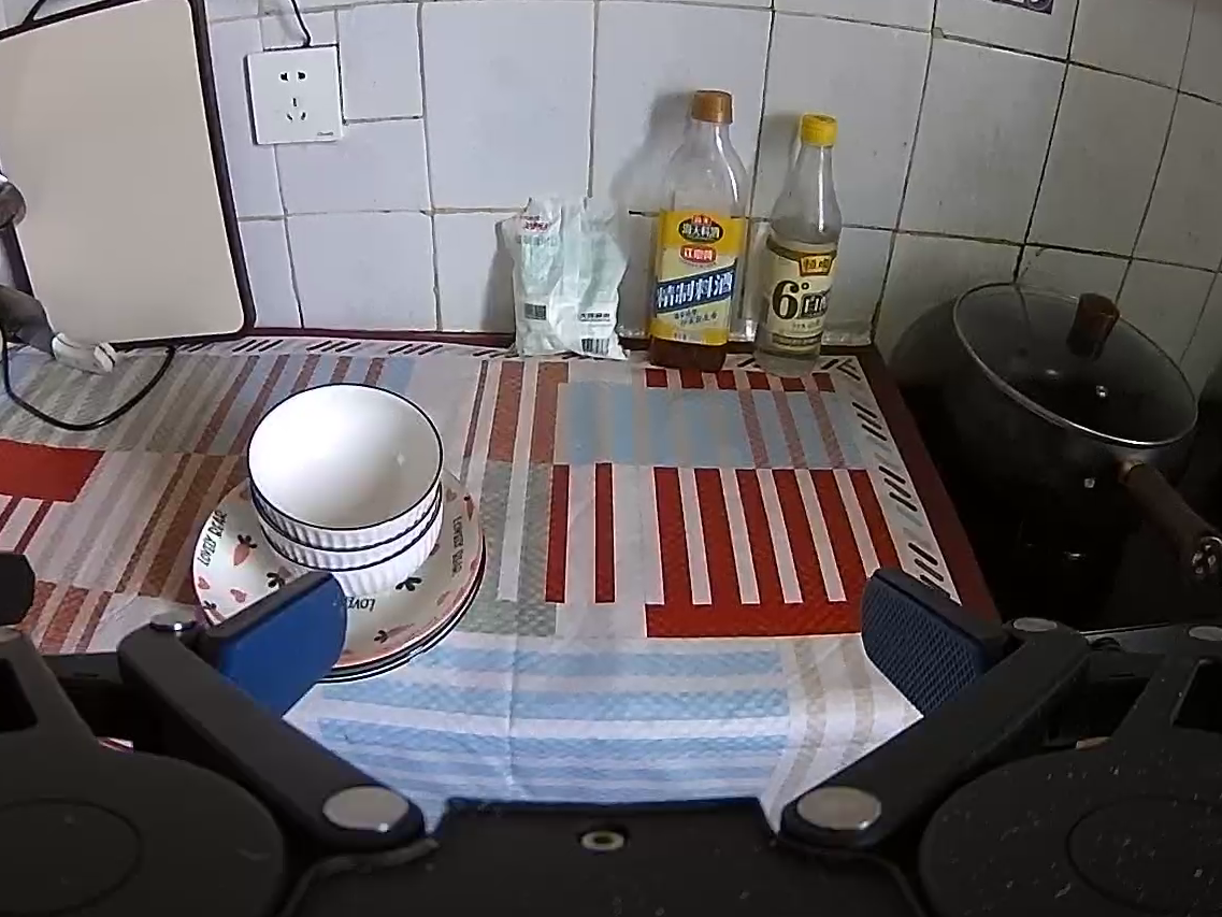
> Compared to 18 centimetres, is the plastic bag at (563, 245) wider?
no
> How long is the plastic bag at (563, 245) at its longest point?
14.1 centimetres
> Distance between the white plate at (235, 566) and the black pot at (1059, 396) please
64.1 centimetres
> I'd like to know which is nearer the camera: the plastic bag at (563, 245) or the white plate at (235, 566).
the white plate
